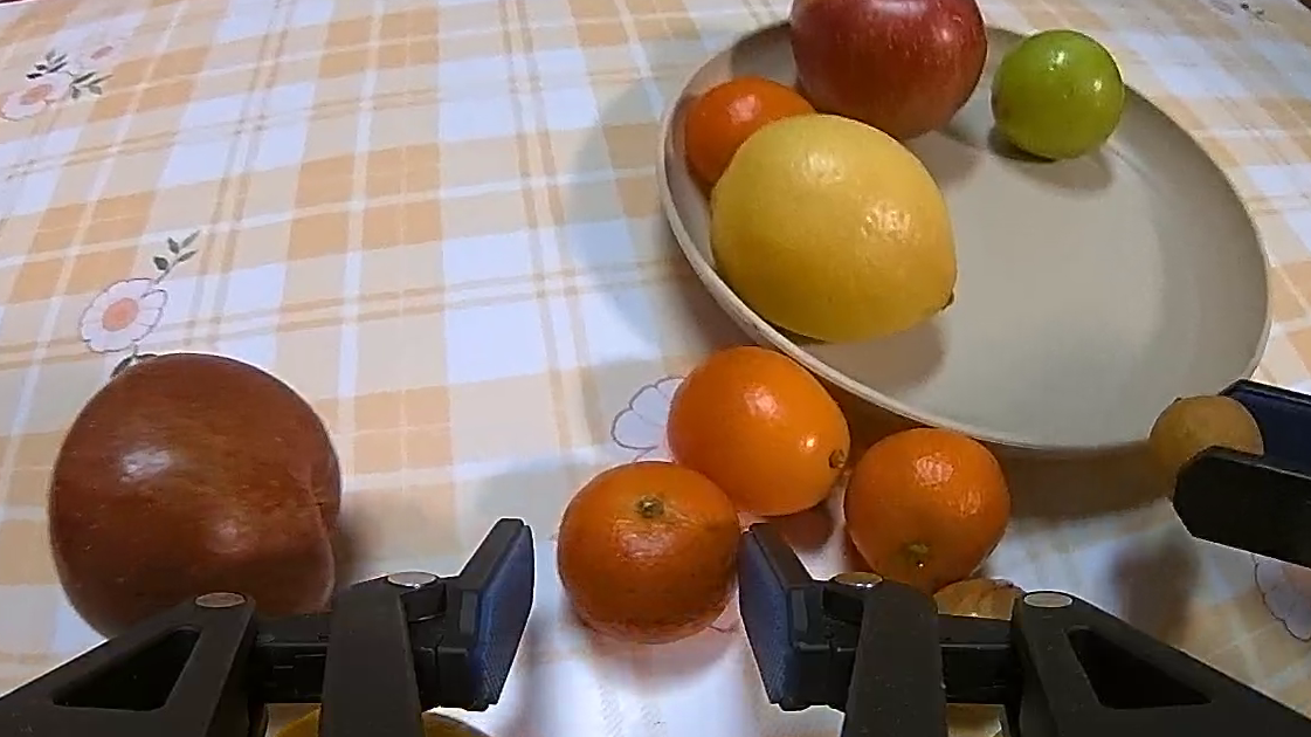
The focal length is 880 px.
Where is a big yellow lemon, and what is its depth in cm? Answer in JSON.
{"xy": [834, 236], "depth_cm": 19.7}
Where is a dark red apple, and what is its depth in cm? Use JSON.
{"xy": [885, 36], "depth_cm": 24.2}
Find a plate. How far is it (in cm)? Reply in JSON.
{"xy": [1113, 274], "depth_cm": 24.6}
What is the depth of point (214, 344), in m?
0.229
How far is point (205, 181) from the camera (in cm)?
27.7
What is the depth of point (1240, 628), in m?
0.172
